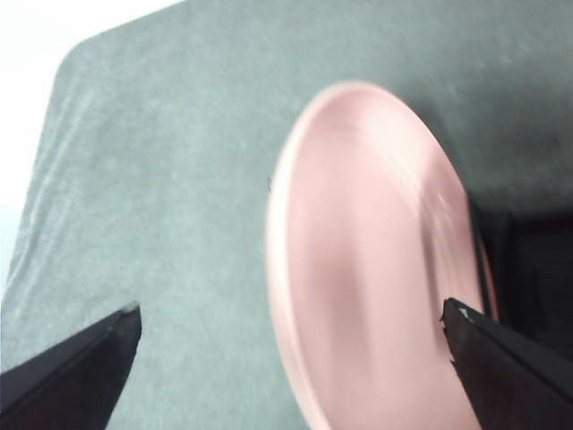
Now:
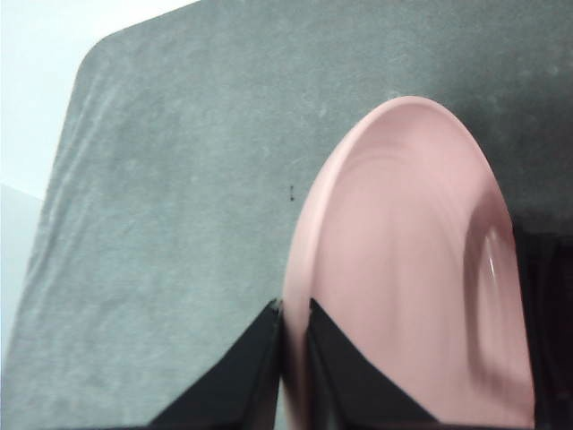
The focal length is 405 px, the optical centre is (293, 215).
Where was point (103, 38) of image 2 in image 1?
[80, 43]
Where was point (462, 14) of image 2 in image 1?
[422, 11]
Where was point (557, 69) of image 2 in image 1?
[508, 59]
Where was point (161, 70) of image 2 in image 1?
[138, 71]
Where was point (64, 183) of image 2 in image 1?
[44, 184]
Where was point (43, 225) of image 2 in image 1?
[24, 226]
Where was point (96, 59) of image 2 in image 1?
[73, 63]
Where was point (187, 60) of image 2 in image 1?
[164, 61]
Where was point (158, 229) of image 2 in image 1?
[140, 225]
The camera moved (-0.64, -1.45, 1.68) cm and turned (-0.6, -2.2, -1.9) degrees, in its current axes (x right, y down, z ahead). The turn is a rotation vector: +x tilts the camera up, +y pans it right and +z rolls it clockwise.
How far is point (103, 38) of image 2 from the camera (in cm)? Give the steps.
In image 1: (80, 43)
Lens distortion: small
Without the rotation = (80, 43) rotated by (0.6, 2.2, 1.9) degrees = (104, 35)
Disparity in y = 35 - 38 = -3 px, too small to triangulate
Depth by eye: about 61.0 cm
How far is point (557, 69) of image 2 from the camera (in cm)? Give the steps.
In image 1: (508, 59)
Lens distortion: small
Without the rotation = (508, 59) rotated by (0.6, 2.2, 1.9) degrees = (535, 58)
Disparity in x = 535 - 557 = -22 px
Pixels from centre = 535 - 293 = 242 px
Depth = (focal length * move right - pixels from centre * move ahead) / disparity = (405 * (-0.64) - 242 * 1.68) / (-22) = (-259.2 - 406.56) / (-22) = -665.76 / (-22) = 30.3 cm
